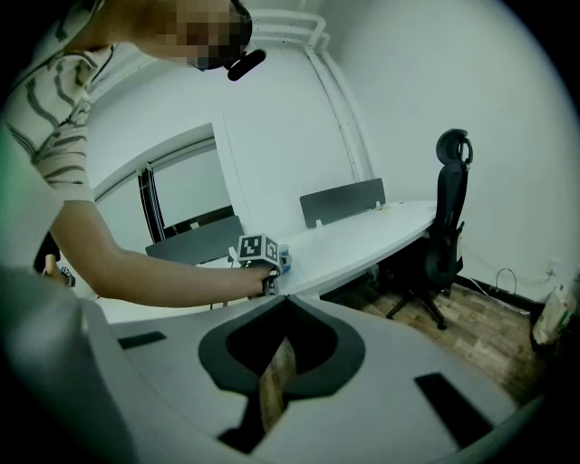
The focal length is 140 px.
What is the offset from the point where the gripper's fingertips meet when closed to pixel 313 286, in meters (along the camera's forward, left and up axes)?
(0.308, -0.084, -0.131)

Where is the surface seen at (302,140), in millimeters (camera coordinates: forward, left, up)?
(1015, -110, 724)

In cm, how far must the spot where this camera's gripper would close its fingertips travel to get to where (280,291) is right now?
29.8

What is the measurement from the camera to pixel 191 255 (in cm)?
83.0

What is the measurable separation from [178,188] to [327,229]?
4.136 feet

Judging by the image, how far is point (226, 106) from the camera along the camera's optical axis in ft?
2.769

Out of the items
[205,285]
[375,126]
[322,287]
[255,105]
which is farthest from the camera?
[375,126]

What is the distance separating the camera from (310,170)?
1056 millimetres

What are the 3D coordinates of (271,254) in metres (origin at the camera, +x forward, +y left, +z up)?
(0.322, 0.041, -0.060)

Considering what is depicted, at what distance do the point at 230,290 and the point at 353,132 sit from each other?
152.7 centimetres

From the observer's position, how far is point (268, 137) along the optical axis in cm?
95.5

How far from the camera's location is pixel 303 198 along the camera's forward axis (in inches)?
36.99

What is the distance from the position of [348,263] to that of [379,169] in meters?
1.179

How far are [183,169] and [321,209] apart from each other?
1214 millimetres

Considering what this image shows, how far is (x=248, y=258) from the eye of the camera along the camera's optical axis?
0.294 m

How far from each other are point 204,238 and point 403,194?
1.657 metres

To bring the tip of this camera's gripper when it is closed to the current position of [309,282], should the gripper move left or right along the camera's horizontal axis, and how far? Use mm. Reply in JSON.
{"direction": "right", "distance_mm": 68}

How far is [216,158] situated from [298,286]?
1.207 m

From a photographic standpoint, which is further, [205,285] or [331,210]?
[331,210]

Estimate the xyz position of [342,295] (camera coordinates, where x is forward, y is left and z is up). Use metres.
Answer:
(1.242, -0.530, -0.667)

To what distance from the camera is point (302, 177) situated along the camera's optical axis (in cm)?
104.6

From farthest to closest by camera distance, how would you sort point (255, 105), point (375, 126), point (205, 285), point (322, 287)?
point (375, 126), point (255, 105), point (322, 287), point (205, 285)

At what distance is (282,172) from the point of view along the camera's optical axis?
100.8cm

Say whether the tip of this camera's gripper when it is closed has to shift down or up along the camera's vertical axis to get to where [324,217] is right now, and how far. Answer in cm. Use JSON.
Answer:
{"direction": "up", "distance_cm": 14.2}

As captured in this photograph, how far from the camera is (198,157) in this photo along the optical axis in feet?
3.256

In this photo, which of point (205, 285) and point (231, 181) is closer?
point (205, 285)
